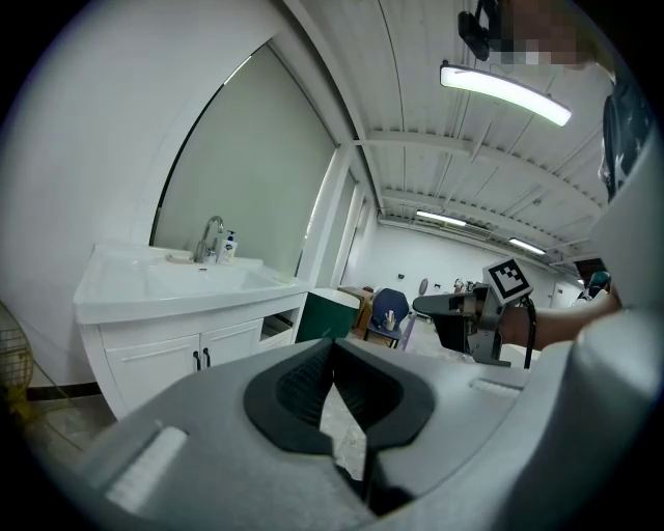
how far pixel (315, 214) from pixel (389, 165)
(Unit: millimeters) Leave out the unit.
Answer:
1767
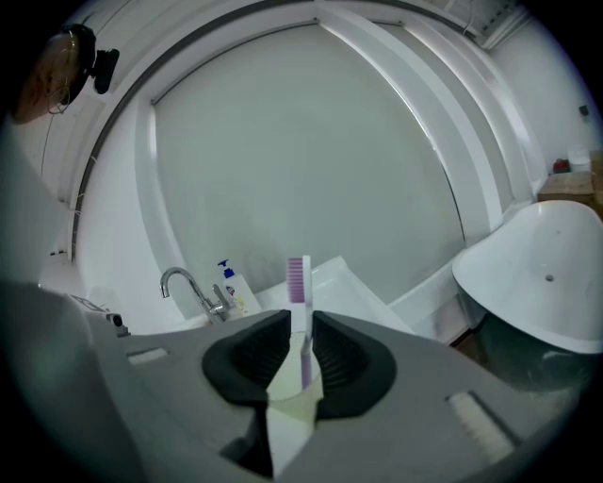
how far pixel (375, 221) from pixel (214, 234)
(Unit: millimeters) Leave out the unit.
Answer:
757
